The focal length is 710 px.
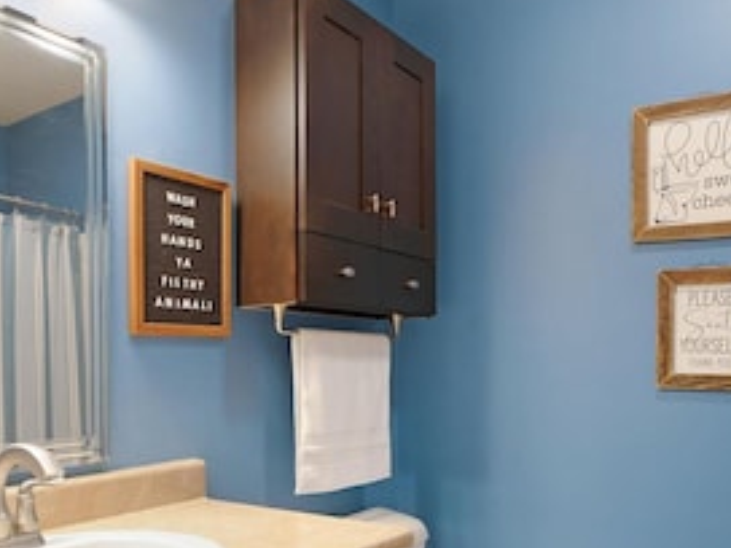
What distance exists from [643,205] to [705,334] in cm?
37

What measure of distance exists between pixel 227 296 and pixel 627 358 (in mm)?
1062

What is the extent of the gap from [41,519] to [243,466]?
572 millimetres

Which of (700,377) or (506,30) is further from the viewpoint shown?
(506,30)

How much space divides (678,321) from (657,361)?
114 millimetres

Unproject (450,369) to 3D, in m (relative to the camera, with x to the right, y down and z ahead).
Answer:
(0.26, 0.31, 2.17)

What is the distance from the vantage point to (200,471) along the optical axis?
5.00 ft

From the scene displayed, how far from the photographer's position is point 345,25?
1.82 m

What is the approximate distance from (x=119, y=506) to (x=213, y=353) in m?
0.44

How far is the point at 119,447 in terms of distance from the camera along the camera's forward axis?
4.56 feet

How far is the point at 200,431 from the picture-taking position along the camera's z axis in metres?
1.58

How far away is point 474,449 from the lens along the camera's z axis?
2.09 meters

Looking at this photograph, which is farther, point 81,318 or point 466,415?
point 466,415

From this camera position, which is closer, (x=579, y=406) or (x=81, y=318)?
(x=81, y=318)

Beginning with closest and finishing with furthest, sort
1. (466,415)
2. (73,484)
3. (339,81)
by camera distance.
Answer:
(73,484), (339,81), (466,415)

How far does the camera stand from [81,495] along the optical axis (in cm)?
126

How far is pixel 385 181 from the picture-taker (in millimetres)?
1921

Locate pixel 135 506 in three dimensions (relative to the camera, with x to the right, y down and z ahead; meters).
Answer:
(-0.47, 0.48, 1.36)

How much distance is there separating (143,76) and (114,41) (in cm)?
9

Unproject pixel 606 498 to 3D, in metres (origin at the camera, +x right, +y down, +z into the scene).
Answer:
(0.65, 0.62, 1.88)

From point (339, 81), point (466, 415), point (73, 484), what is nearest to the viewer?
point (73, 484)

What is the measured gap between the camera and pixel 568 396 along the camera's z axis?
1.97 m

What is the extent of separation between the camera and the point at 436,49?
92.4 inches
